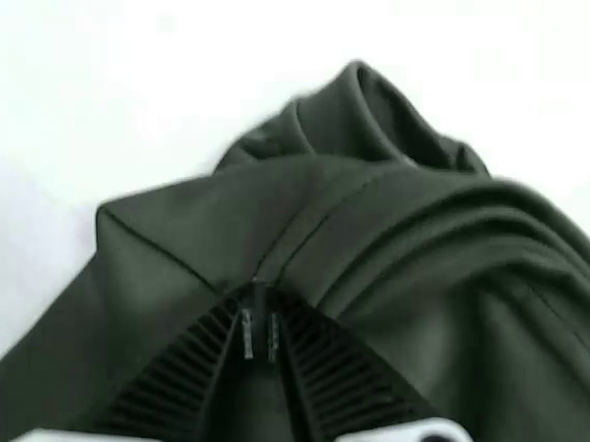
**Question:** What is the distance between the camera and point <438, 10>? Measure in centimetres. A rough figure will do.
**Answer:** about 16 cm

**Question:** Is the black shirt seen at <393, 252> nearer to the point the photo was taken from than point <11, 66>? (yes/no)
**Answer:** yes

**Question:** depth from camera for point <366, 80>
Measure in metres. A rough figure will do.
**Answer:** about 0.14 m

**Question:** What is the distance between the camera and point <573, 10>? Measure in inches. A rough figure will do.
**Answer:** about 6 in

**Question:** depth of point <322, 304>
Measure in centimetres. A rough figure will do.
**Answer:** about 13 cm

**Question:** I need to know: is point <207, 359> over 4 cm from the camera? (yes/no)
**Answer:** yes

